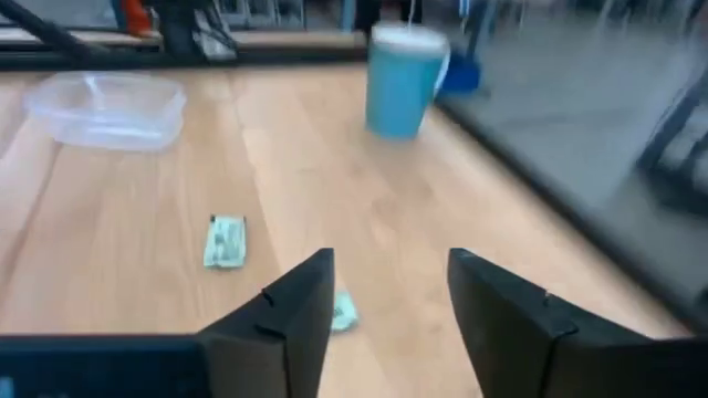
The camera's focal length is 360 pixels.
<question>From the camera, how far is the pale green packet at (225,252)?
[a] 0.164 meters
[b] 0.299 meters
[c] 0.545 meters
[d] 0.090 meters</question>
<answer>b</answer>
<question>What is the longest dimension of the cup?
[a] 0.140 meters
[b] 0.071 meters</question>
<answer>a</answer>
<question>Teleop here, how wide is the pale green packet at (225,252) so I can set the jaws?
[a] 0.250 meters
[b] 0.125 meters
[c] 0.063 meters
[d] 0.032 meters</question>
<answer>d</answer>
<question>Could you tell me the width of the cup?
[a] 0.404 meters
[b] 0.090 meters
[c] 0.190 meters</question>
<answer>b</answer>
